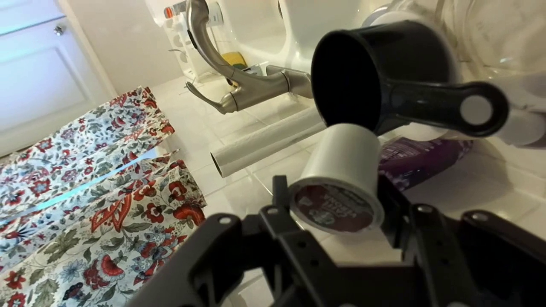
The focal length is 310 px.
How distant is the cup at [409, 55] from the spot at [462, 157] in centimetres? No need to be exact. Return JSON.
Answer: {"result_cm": 28}
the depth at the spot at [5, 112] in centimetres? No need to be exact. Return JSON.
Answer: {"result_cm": 107}
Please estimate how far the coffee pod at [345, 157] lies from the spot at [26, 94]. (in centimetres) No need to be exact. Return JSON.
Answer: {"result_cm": 130}
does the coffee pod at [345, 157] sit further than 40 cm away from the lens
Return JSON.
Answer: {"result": false}
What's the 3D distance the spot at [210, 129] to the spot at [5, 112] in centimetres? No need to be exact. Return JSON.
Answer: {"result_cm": 80}
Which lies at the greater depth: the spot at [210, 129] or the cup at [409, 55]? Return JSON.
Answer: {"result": "spot at [210, 129]"}
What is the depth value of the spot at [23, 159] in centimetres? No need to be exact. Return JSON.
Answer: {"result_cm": 79}
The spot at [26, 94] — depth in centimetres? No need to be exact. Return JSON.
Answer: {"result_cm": 108}
